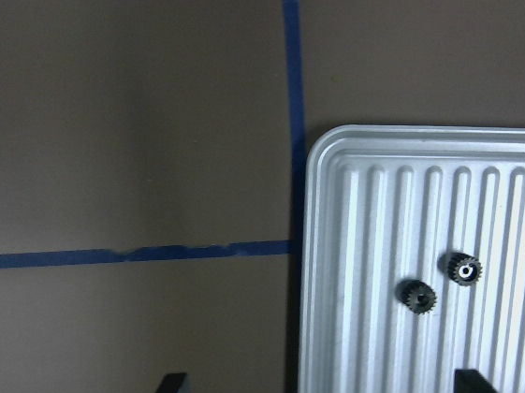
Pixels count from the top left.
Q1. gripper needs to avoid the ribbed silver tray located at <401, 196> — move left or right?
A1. left

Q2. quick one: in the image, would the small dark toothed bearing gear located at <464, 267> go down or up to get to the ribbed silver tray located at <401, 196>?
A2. up

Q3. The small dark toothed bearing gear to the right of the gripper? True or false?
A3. true

